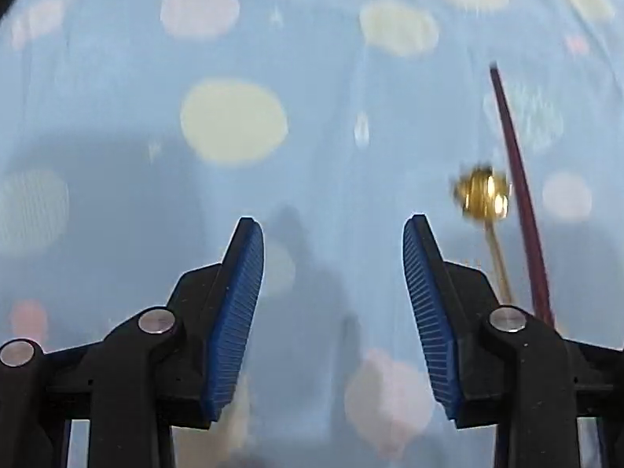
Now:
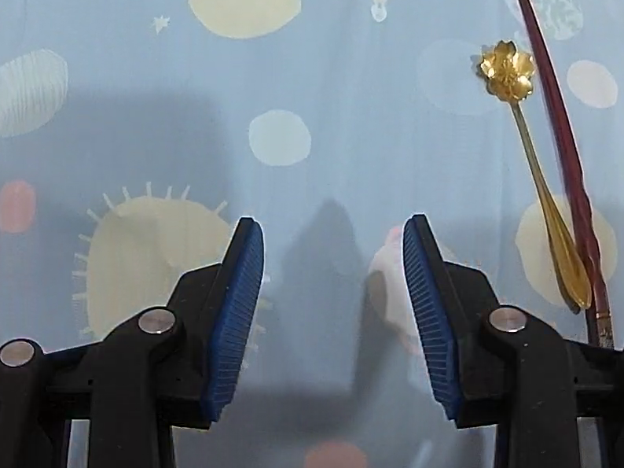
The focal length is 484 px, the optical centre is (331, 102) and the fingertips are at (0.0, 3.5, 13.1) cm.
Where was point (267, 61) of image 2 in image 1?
[255, 189]
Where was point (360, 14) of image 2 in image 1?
[343, 138]
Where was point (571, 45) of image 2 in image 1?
[549, 156]
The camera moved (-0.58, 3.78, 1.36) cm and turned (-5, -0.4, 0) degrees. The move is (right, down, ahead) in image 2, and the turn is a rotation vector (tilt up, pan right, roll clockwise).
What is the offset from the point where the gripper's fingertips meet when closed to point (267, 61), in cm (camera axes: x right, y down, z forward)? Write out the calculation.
Same point in image 1: (255, 189)
Lens distortion: small
Corrected for the turn = (255, 189) rotated by (5, 0.4, 0) degrees = (259, 146)
Parallax in y = 146 - 61 = 85 px
Pixels from centre = 146 - 102 = 44 px
Depth = (focal length * move down - pixels from centre * move ahead) / parallax = (484 * 3.78 - 44 * 1.36) / 85 = (1829.52 - 59.84) / 85 = 1769.68 / 85 = 20.8 cm
Right of the camera = (x - centre x) * depth / focal length = (267 - 331) * 20.8 / 484 = -2.8 cm
Down from the camera = (y - centre y) * depth / focal length = (61 - 102) * 20.8 / 484 = -1.8 cm
Offset = (right, down, depth) - fingertips = (-2.8, -1.8, 20.8) - (0.0, 3.5, 13.1) = (-2.8, -5.3, 7.7) cm
Between the fingers? no
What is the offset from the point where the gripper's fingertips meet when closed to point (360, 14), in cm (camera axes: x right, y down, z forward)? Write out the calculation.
Same point in image 1: (343, 138)
Lens distortion: small
Corrected for the turn = (343, 138) rotated by (5, 0.4, 0) degrees = (346, 96)
Parallax in y = 96 - 14 = 82 px
Pixels from centre = 96 - 102 = -6 px
Depth = (focal length * move down - pixels from centre * move ahead) / parallax = (484 * 3.78 - (-6) * 1.36) / 82 = (1829.52 - (-8.16)) / 82 = 1837.68 / 82 = 22.4 cm
Right of the camera = (x - centre x) * depth / focal length = (360 - 331) * 22.4 / 484 = 1.3 cm
Down from the camera = (y - centre y) * depth / focal length = (14 - 102) * 22.4 / 484 = -4.1 cm
Offset = (right, down, depth) - fingertips = (1.3, -4.1, 22.4) - (0.0, 3.5, 13.1) = (1.3, -7.6, 9.3) cm
Between the fingers? no
